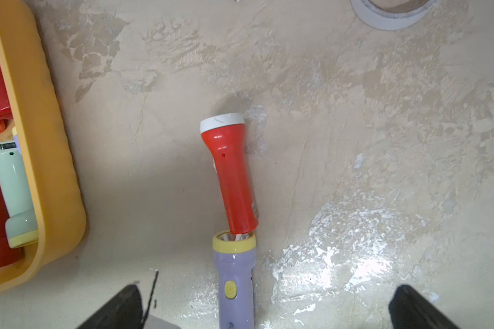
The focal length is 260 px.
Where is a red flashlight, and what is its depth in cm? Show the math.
Location: (222, 129)
Opposite edges: (220, 115), (241, 233)
Apparent size = √((241 - 220)² + (233 - 115)²) = 120 px
Actual size ≈ 11.5 cm
Distance from the camera = focal length · actual size / apparent size = 260 · 11.5 / 120 = 24.9 cm
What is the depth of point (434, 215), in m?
0.267
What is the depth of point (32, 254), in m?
0.341
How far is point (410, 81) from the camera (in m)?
0.272
